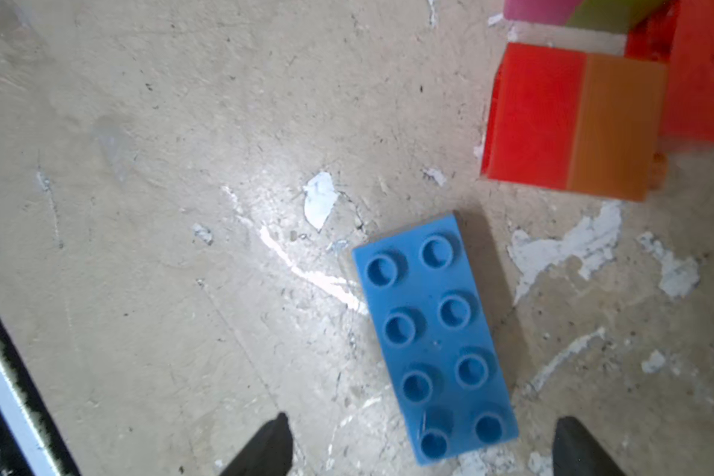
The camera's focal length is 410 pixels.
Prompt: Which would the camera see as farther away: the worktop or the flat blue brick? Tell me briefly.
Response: My answer is the worktop.

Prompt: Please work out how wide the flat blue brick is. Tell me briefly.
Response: The flat blue brick: about 3.2 cm.

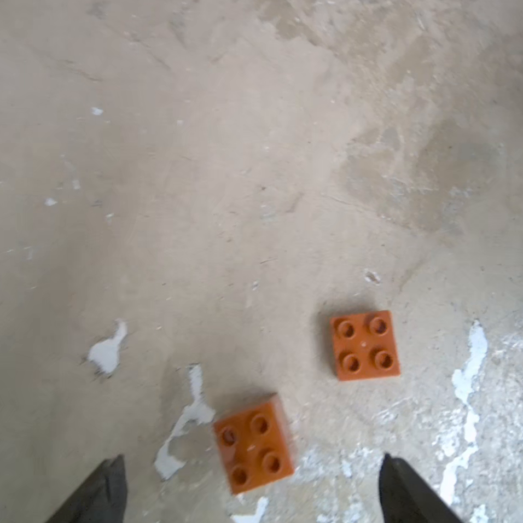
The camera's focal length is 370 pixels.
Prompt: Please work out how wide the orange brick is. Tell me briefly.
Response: The orange brick: about 3.3 cm.

